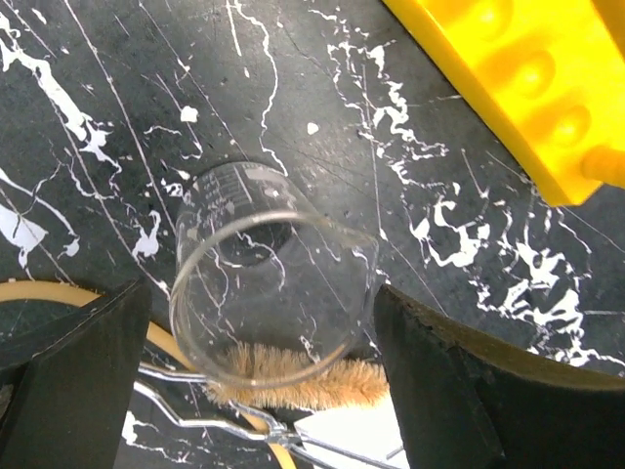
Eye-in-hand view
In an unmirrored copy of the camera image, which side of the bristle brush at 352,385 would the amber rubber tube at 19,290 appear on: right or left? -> left
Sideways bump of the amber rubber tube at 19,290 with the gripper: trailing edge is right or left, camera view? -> right
